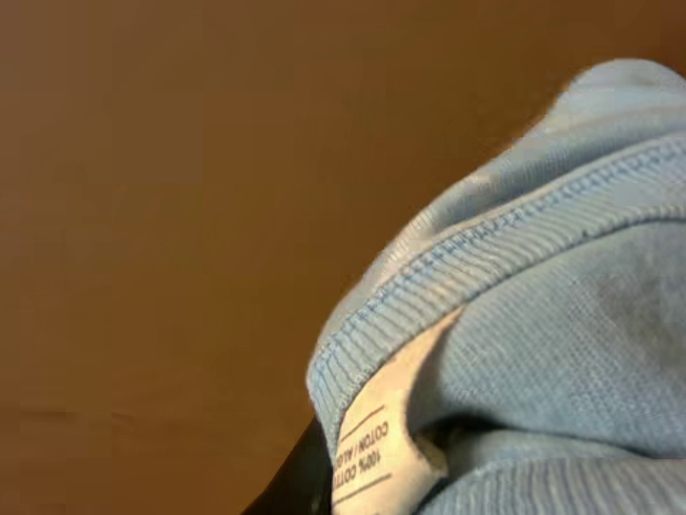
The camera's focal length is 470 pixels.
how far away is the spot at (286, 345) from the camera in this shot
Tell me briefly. In camera coordinates, the spot at (286, 345) has a depth of 33.2 cm.
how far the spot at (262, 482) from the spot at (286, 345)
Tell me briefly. The Euclidean distance from the spot at (262, 482) to the spot at (286, 345) measures 16.5 cm.
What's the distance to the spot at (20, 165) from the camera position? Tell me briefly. From the lens, the spot at (20, 165) is about 27.9 cm away.
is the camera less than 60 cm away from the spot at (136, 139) yes
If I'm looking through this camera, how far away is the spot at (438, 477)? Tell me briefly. In this image, the depth of the spot at (438, 477) is roughly 6.1 cm.
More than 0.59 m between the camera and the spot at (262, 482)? no
